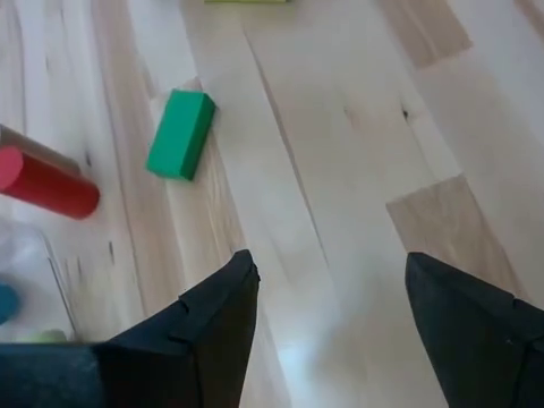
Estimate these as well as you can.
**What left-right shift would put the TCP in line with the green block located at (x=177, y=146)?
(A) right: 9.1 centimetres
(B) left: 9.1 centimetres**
(B)

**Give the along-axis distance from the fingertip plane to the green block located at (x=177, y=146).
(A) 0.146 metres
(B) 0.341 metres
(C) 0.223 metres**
(A)

